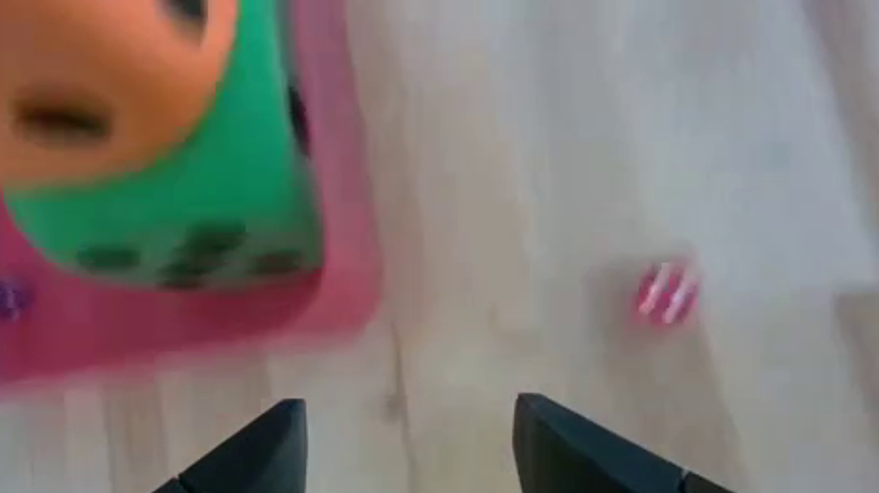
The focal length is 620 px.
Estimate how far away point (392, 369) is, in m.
0.195
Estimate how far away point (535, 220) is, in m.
0.186
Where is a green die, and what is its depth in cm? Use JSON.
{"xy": [180, 199], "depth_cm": 13.5}
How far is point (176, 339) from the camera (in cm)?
22.2
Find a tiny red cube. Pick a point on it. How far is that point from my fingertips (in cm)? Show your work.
Where the fingertips would meet: at (422, 433), depth ≈ 10.9 cm
Tiny red cube: at (666, 291), depth ≈ 17.1 cm
Ahead = object depth - fingertip depth = 17.1 - 10.9 = 6.2 cm
Right of the fingertips ≈ 7.4 cm
Down from the fingertips ≈ -2.9 cm
Straight-line distance = √(ahead² + right² + down²) = √(6.2² + 7.4² + (-2.9)²) = 10.1 cm
